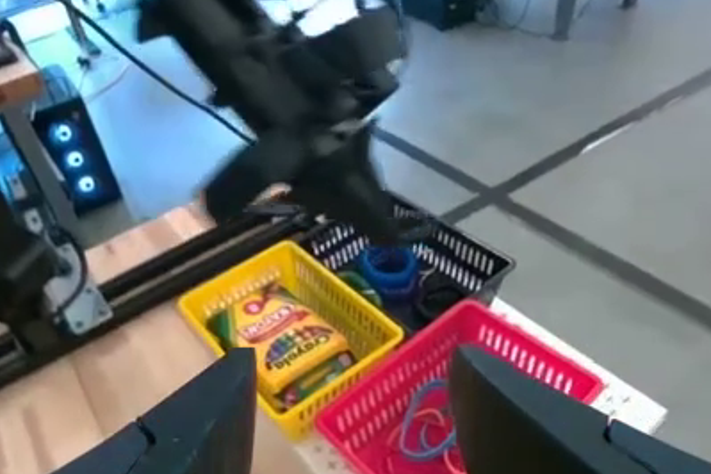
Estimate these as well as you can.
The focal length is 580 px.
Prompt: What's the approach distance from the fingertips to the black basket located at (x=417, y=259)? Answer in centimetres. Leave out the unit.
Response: 41.2

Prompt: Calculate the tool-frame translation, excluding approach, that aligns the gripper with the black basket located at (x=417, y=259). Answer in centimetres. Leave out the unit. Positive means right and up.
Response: +8.7, -11.4

